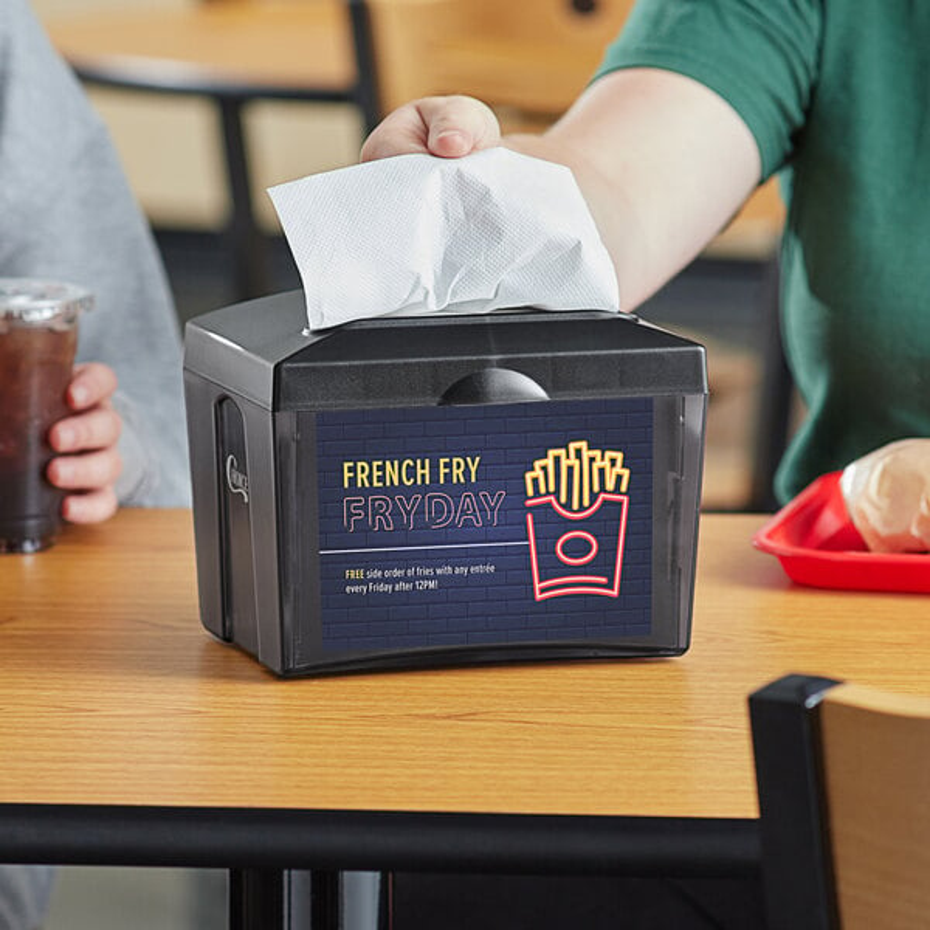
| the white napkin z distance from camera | 47.0 inches |
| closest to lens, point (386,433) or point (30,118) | point (386,433) |
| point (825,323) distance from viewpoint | 61.6 inches |
